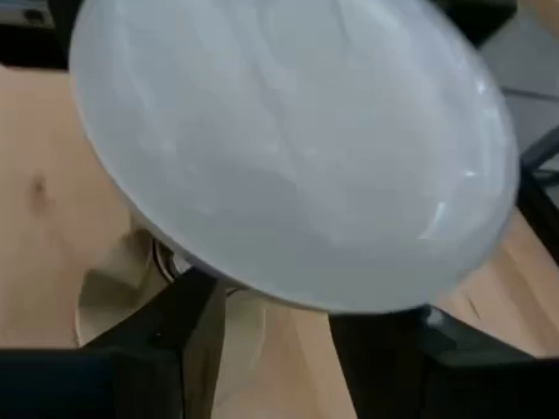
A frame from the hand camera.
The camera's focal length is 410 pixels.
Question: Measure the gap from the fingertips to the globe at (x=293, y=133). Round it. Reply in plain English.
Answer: The globe at (x=293, y=133) lies roughly 5 centimetres from the fingertips.

